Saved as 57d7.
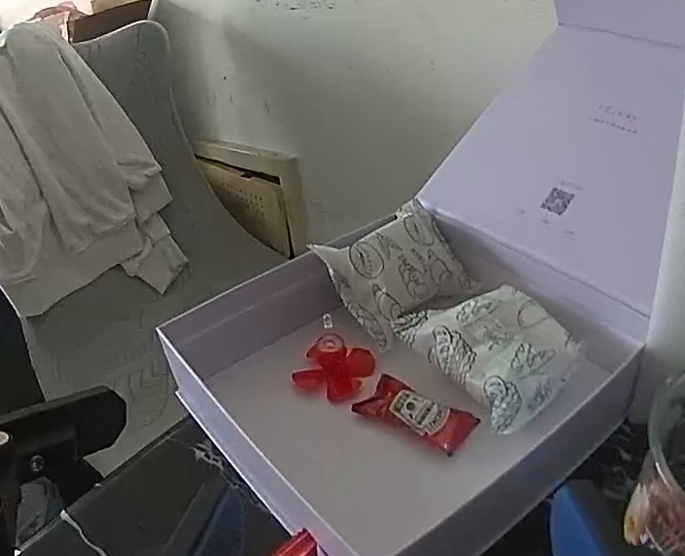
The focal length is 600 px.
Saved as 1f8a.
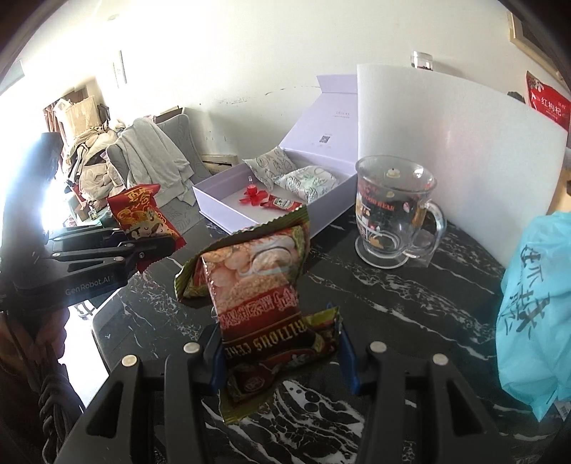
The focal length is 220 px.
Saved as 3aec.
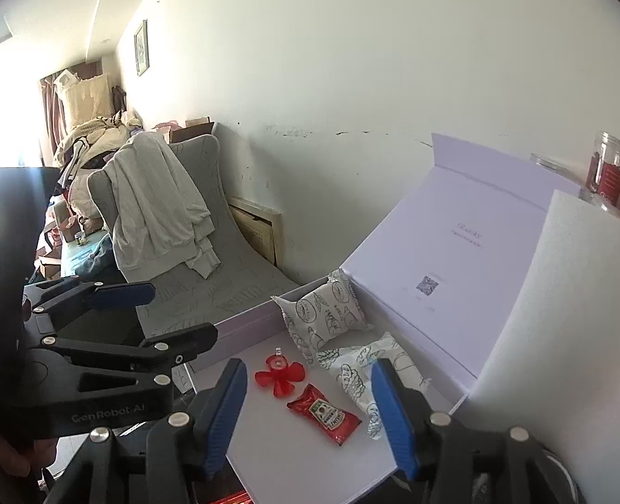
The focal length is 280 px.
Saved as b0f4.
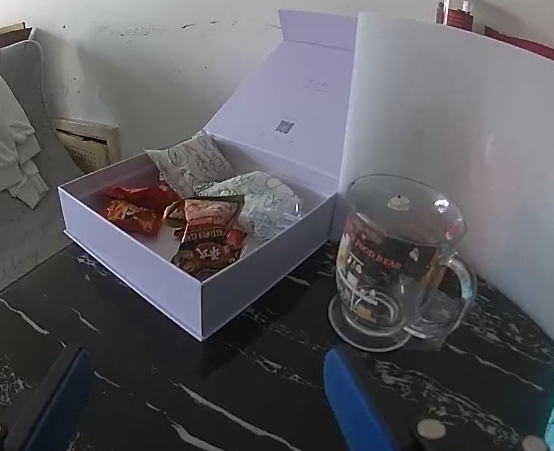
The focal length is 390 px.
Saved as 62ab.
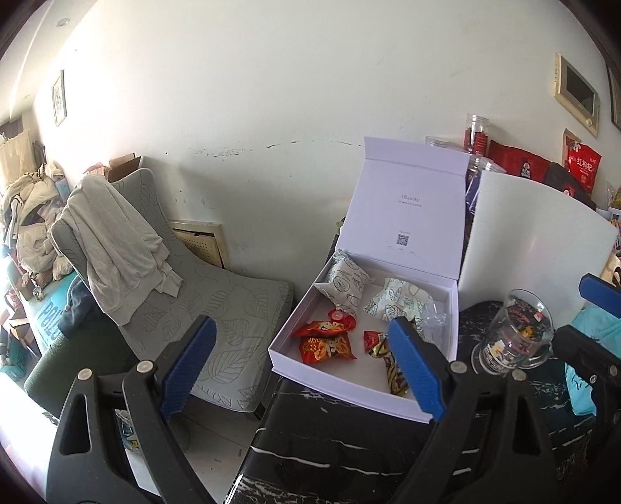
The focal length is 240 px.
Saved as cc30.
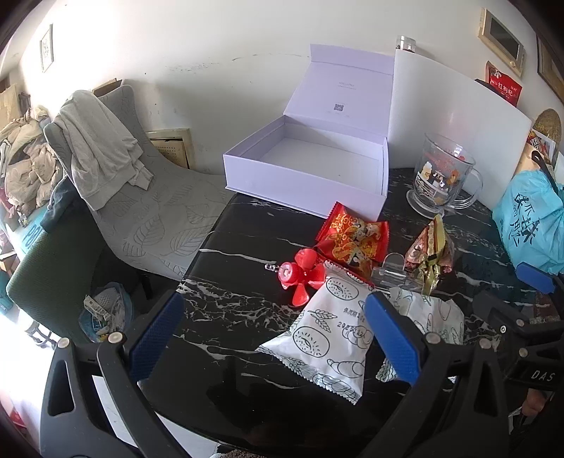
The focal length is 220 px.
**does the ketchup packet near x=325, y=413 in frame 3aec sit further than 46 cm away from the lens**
No

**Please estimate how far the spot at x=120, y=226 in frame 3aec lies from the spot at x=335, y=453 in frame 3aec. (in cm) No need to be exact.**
74

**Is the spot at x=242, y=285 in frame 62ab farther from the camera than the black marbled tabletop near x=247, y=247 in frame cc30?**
Yes

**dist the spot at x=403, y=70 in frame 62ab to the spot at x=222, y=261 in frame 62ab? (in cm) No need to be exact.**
90

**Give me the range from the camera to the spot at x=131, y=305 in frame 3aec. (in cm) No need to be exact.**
18

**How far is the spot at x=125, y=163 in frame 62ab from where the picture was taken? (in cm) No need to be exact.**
70

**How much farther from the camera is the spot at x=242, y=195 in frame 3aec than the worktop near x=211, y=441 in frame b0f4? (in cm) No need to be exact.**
81

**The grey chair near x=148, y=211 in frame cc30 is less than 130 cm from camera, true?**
Yes

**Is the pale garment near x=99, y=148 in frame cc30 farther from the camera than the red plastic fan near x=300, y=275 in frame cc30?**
Yes

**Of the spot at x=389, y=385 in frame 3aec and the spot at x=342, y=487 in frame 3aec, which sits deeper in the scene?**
spot at x=342, y=487 in frame 3aec

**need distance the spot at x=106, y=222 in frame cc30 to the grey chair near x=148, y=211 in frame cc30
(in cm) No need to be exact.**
16

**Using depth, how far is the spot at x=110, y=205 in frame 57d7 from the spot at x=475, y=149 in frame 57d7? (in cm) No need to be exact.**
64

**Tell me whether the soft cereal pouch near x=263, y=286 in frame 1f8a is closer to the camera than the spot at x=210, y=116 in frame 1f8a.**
Yes

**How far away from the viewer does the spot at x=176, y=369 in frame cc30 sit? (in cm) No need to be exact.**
15

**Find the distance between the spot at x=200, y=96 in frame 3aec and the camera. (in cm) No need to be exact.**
98

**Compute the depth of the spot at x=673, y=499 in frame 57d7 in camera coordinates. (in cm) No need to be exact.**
17

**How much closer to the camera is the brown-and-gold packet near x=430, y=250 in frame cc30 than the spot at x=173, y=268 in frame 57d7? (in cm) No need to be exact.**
81

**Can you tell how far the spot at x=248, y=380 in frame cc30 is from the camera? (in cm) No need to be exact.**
15

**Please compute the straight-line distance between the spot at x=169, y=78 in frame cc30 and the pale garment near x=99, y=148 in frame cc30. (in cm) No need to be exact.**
39

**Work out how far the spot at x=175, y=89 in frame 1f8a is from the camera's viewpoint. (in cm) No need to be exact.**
88

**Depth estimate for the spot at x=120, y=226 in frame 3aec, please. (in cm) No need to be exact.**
65

